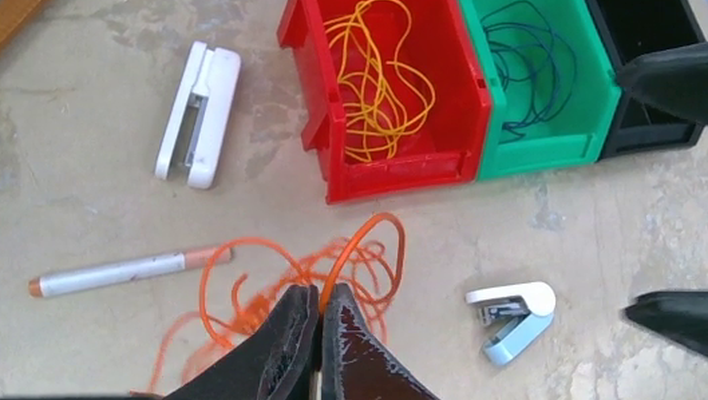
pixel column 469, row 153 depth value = 42.4 centimeters
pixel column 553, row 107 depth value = 50.7 centimeters
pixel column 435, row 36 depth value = 44.6 centimeters
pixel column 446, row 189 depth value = 46.7 centimeters
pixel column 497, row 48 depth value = 52.3 centimeters
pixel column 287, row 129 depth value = 44.0 centimeters
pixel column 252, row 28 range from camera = 45.8 centimeters
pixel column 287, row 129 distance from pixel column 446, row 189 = 13.7 centimeters
